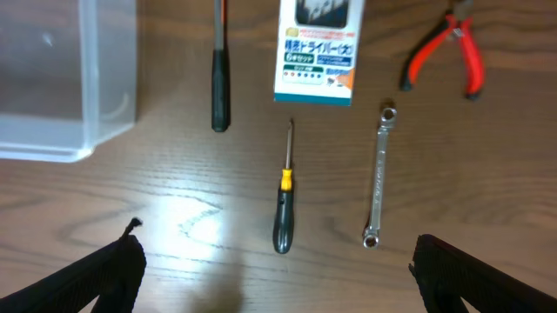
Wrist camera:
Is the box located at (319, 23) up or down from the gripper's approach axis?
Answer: It's up in the gripper's frame.
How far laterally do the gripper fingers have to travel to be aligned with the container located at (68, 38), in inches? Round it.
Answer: Best guess: 8 in left.
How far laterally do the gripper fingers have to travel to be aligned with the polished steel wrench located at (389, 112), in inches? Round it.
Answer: Best guess: 5 in right.
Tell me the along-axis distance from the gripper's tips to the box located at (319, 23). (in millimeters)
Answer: The box located at (319, 23) is 215 mm ahead.
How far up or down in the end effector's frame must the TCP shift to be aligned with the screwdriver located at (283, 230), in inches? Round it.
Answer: It's 5 in down.
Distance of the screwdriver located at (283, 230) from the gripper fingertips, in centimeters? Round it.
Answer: 22 cm.
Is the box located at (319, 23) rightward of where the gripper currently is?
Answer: yes
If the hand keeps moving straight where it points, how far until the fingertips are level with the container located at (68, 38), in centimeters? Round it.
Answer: About 23 cm along the axis.
